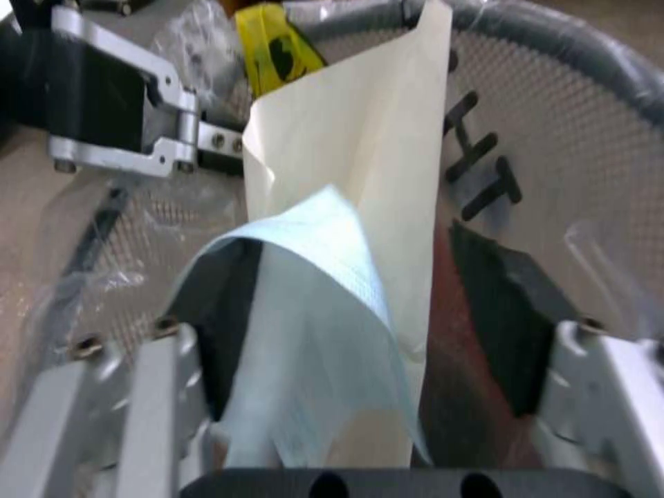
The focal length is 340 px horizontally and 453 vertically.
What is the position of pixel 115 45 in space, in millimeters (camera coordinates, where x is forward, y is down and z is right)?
(135, -62, -88)

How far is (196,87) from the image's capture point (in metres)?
0.173

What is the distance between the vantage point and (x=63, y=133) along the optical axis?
4.95 inches

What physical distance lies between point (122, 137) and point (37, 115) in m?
0.027

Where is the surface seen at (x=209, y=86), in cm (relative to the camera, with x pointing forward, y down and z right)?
(17.7, -6.4, -6.5)

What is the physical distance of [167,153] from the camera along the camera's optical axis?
6.20 inches

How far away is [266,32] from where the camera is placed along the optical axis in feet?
0.572

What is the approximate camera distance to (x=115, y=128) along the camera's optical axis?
0.139 metres

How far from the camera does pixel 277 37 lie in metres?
0.175

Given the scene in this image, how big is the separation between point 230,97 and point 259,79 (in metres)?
0.017

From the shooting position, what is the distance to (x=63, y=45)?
12.1cm

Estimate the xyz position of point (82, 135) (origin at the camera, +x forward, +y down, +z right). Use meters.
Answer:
(0.129, -0.033, -0.096)

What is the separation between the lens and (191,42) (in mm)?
170

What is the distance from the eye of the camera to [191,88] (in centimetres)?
17.1
